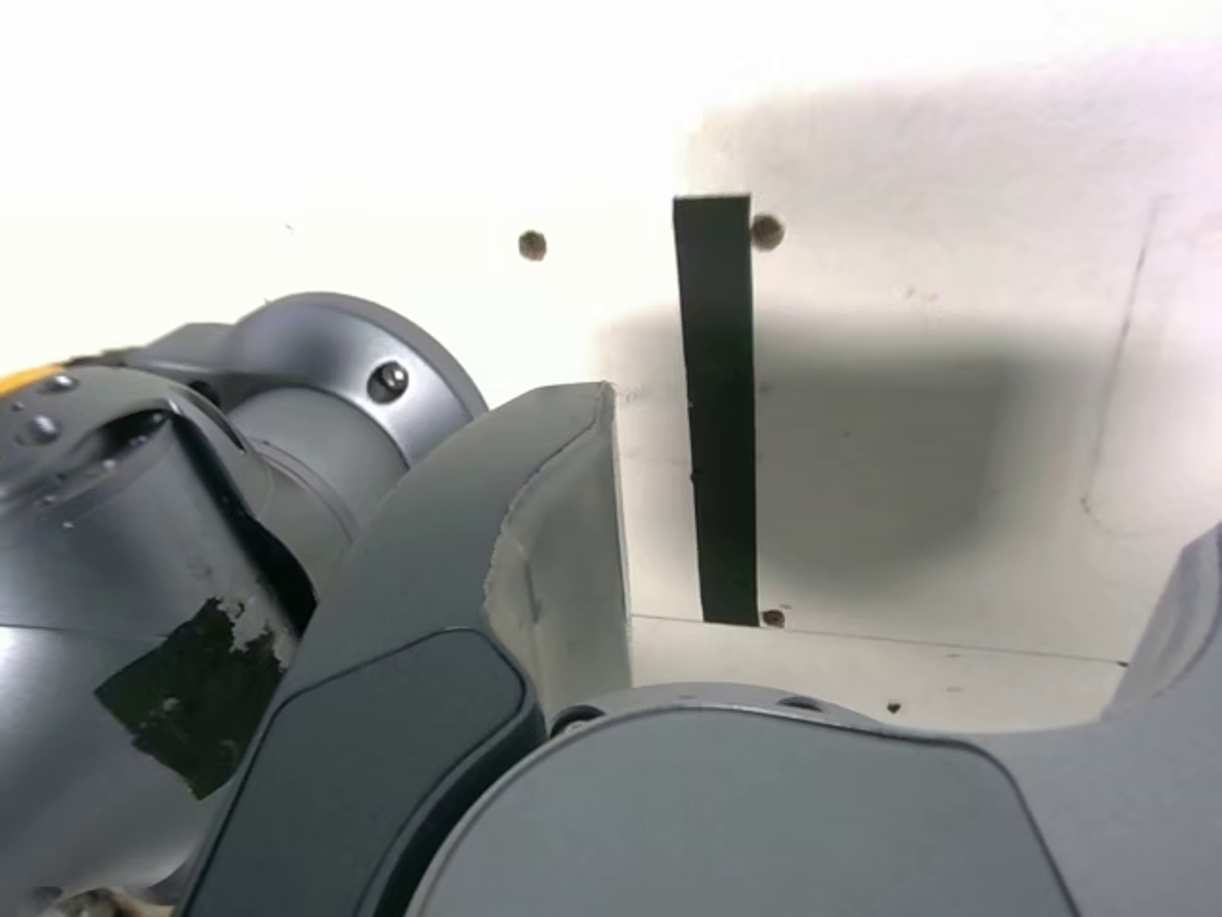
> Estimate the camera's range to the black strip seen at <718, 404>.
About 22.3 centimetres
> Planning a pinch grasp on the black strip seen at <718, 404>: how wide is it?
About 2.0 centimetres
